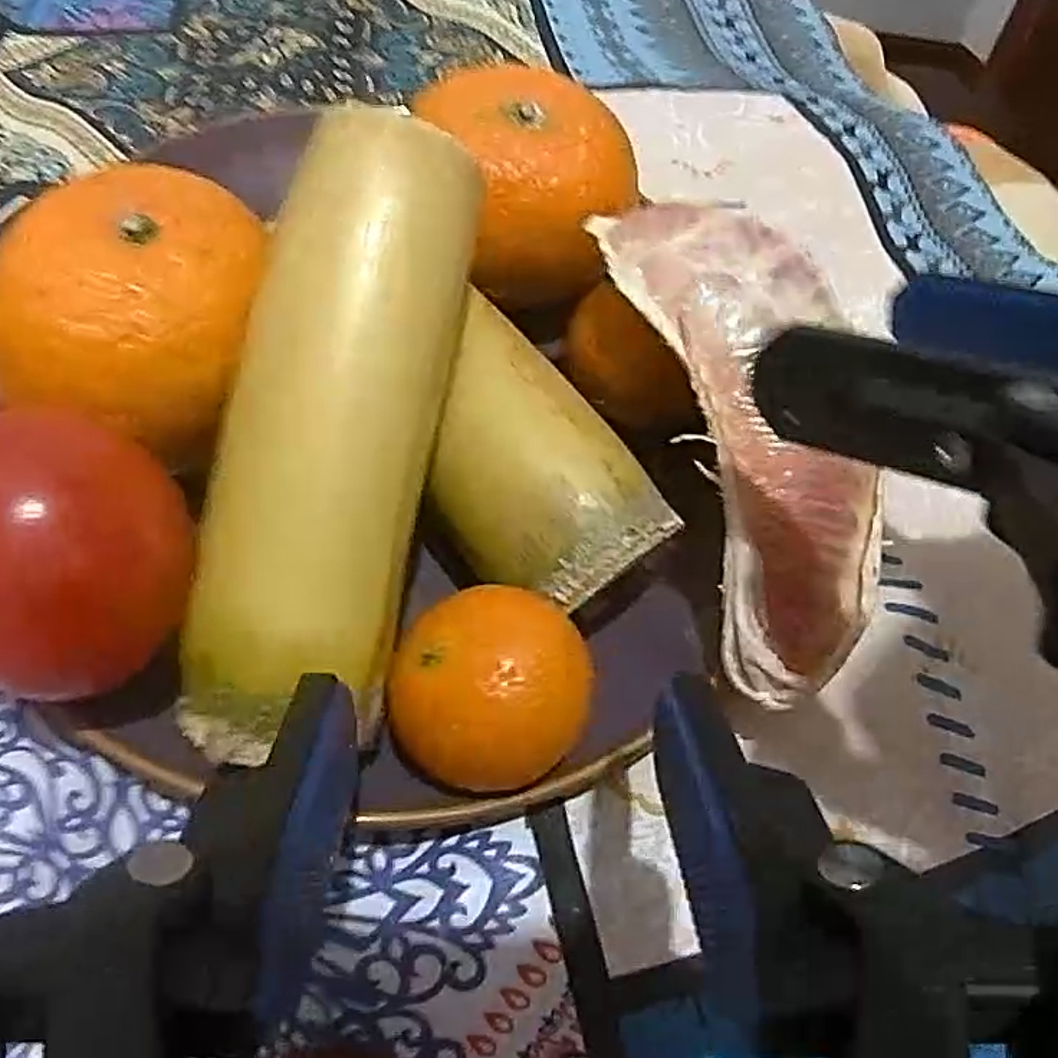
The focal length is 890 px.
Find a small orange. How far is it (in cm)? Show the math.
Location: (490, 690)
Edge pixels: (478, 794), (504, 585)
Size in the image = sqrt((504 - 478)**2 + (794 - 585)**2) = 211 px
Real size ~ 3.4 cm
Depth = focal length * real size / size in the image = 890 * 3.4 / 211 = 14.3 cm
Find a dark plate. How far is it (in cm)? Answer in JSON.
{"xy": [466, 815], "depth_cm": 14.0}
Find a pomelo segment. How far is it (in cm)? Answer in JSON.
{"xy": [797, 582], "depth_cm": 15.7}
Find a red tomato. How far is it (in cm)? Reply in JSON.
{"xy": [56, 554], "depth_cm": 11.5}
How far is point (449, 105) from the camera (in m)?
0.195
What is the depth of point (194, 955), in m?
0.068
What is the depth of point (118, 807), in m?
0.140
